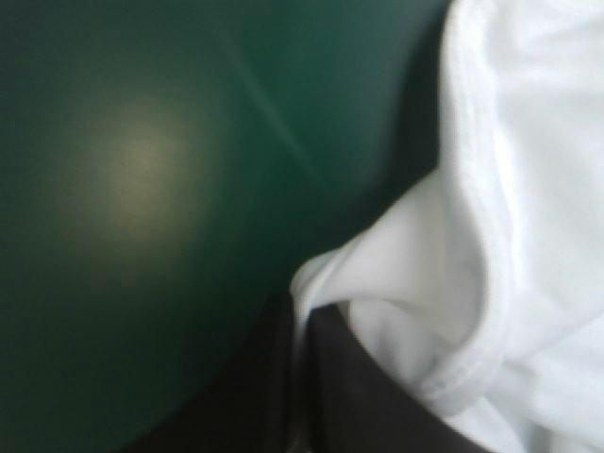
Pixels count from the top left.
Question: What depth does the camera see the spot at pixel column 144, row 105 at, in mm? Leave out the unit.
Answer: 127

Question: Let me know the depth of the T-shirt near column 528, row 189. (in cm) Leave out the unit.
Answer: 13.5

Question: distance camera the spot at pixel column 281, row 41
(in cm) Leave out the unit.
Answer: 12.9

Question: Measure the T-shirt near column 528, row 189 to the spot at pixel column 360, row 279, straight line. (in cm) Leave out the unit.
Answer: 5.8

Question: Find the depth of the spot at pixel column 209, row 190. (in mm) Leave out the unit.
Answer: 131

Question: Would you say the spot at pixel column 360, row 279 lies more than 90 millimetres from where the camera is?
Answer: yes

